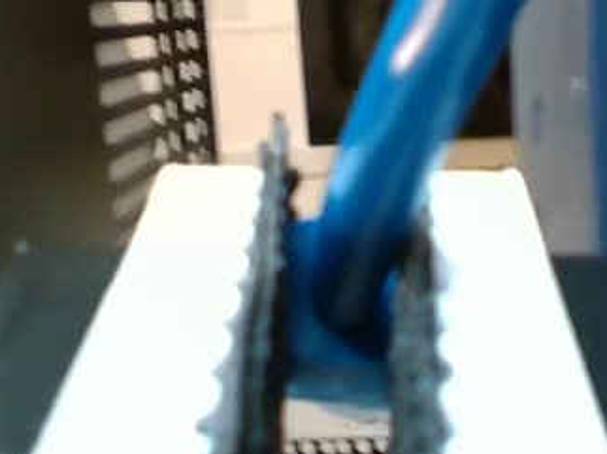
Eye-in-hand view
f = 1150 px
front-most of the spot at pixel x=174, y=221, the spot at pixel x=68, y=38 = spot at pixel x=174, y=221
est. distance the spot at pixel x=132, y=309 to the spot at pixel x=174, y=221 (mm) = 14
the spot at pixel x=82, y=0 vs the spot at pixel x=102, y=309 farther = spot at pixel x=82, y=0
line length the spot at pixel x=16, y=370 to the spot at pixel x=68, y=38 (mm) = 339
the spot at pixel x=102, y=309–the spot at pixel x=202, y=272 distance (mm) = 9
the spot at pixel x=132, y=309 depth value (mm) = 84
